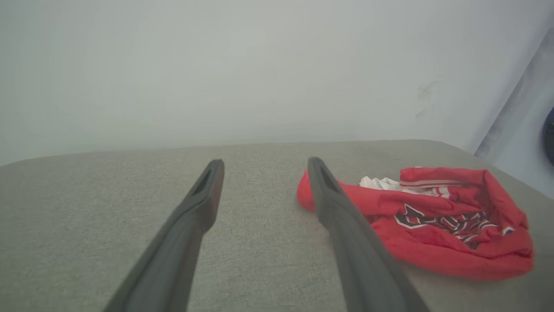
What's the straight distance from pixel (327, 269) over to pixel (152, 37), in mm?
I'd say 550 mm.
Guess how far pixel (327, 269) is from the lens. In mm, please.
Depth: 226 mm.
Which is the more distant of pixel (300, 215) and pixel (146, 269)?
Pixel (300, 215) is deeper.
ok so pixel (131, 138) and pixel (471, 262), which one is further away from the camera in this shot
Pixel (131, 138) lies farther out.
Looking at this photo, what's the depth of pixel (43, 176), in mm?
Roughly 318 mm.
